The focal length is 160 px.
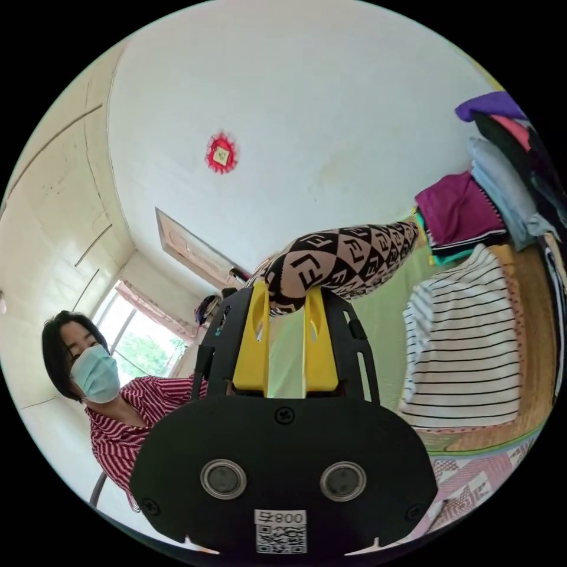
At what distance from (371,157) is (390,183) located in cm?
17.9

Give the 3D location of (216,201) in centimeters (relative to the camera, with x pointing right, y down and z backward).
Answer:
(-58.1, -71.4, -120.4)

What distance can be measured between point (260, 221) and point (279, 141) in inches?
25.09

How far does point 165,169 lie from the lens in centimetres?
100.7

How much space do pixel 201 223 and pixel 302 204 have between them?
3.569ft

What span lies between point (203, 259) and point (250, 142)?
1.768 m

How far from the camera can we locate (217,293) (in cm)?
285.8

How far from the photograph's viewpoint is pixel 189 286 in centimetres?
314.1

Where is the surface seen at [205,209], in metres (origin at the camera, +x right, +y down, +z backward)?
(-0.741, -0.708, -1.314)

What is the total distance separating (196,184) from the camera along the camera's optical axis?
1097mm

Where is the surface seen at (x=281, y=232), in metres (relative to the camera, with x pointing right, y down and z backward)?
(-0.035, -0.436, -1.274)

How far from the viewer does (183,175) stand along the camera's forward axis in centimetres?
103.7

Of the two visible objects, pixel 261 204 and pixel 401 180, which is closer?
pixel 401 180

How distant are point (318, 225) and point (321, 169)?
1.328ft

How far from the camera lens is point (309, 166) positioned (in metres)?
0.788

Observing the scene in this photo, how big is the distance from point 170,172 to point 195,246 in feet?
3.320

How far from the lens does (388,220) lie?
2.857 feet

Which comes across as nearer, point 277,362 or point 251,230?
point 277,362

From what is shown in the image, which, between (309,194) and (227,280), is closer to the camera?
(309,194)

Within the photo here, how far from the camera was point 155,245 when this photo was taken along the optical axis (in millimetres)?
2249

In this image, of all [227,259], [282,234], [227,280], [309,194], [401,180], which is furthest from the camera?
[227,280]

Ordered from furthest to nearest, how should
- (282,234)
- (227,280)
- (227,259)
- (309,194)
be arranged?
(227,280) > (227,259) > (282,234) > (309,194)

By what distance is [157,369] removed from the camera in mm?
2613
